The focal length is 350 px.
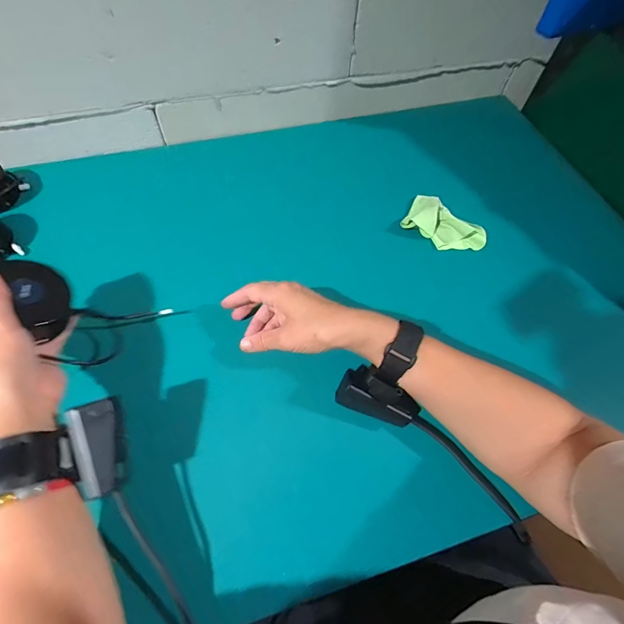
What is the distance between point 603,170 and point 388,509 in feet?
1.949

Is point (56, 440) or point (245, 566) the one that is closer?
point (56, 440)

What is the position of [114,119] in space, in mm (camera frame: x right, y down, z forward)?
(-285, -277, 507)

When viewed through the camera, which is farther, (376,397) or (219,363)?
(219,363)

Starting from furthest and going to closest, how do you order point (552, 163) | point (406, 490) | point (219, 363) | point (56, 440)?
point (552, 163) > point (219, 363) > point (406, 490) > point (56, 440)

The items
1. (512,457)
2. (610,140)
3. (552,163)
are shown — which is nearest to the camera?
(512,457)

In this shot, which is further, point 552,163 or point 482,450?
point 552,163

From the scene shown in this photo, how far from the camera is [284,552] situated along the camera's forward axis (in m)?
0.309

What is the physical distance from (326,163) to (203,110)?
0.201 meters

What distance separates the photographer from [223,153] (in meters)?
0.574

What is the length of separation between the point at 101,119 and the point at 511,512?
686 millimetres

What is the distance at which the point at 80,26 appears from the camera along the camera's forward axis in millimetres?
409

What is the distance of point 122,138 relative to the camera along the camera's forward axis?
1.737 feet

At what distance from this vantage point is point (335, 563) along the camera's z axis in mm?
303

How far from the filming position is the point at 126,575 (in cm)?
28.8

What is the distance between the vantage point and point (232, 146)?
57.8cm

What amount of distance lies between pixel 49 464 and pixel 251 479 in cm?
16.3

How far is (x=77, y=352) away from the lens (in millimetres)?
373

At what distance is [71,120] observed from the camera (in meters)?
0.489

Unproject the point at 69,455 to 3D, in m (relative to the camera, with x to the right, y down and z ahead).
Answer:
(-0.179, 0.106, 0.260)

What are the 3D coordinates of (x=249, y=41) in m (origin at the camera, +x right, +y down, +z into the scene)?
(-0.085, -0.365, 0.475)

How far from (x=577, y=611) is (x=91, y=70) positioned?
2.313 ft

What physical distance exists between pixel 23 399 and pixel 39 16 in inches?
16.83
